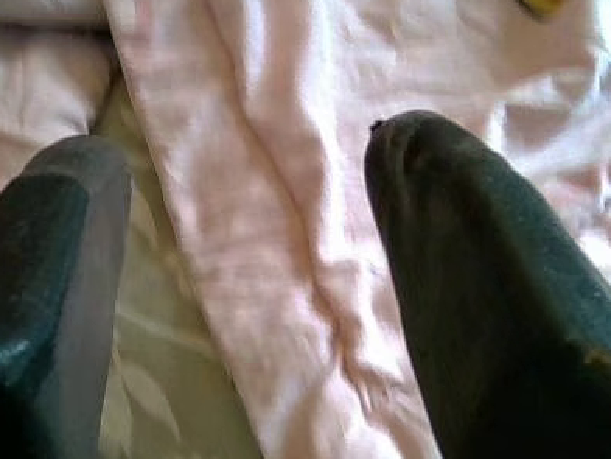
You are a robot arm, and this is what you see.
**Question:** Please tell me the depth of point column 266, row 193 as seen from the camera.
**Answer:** 28.1 centimeters.

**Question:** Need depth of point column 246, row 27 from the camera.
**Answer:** 30.0 centimeters.

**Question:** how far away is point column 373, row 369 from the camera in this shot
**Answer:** 25.0 centimeters.

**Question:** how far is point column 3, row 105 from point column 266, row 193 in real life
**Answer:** 13.7 centimeters.

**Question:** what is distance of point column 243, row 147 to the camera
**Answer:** 28.9 centimeters.

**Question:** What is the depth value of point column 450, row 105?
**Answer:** 31.2 centimeters.

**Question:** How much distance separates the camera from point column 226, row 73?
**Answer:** 29.8 centimeters.

